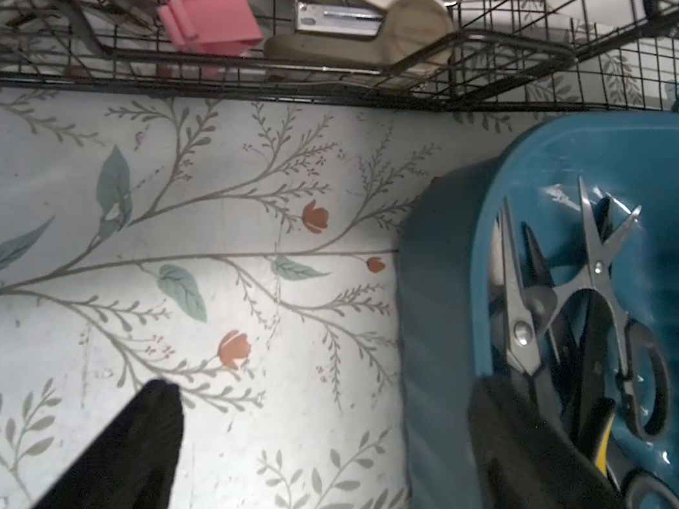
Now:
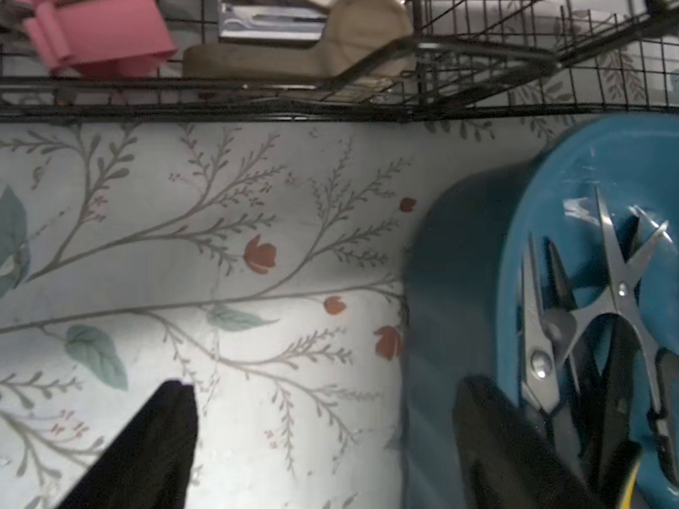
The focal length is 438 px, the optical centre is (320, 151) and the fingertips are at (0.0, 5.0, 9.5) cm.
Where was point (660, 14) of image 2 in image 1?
[656, 19]
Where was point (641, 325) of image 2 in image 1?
[613, 299]
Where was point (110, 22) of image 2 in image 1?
[217, 12]
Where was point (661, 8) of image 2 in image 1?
[657, 14]
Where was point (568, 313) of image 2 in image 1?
[549, 289]
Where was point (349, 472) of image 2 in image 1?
[385, 408]
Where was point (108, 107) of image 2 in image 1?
[200, 84]
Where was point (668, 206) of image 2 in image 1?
[637, 192]
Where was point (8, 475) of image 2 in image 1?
[110, 385]
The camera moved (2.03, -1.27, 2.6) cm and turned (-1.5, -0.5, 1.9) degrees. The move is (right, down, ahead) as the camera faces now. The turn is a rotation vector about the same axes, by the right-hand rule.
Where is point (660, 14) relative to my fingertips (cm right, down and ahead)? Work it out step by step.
In image 1: (656, 19)
Lens distortion: small, but non-square pixels can throw off triangulation
Depth: about 8.7 cm
Right of the camera: about 6.8 cm
Down from the camera: about -2.5 cm
Offset = (right, down, depth) - fingertips = (6.8, -2.5, 8.7) - (0.0, 5.0, 9.5) = (6.8, -7.5, -0.8) cm
Would the fingertips close on that exact spot? no
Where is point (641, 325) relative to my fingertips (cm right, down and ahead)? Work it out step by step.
In image 1: (613, 299)
Lens distortion: small
Without the rotation = (613, 299) rotated by (1.5, 0.5, -1.9) degrees = (621, 277)
Disparity in y = 277 - 325 = -48 px
Pixels from centre = 277 - 151 = 126 px
Depth = (focal length * move down - pixels from centre * move ahead) / disparity = (438 * (-1.27) - 126 * 2.6) / (-48) = (-556.26 - 327.6) / (-48) = -883.86 / (-48) = 18.4 cm
Right of the camera: about 13.6 cm
Down from the camera: about 6.9 cm
Offset = (right, down, depth) - fingertips = (13.6, 6.9, 18.4) - (0.0, 5.0, 9.5) = (13.6, 1.9, 8.9) cm
Would the fingertips close on that exact spot? no
